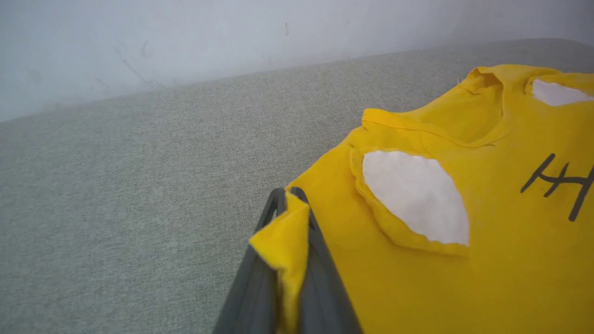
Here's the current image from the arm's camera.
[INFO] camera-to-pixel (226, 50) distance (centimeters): 38.2
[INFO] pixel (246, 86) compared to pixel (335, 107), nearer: pixel (335, 107)
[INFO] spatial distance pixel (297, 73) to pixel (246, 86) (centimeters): 6.8
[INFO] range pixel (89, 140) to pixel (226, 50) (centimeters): 24.2
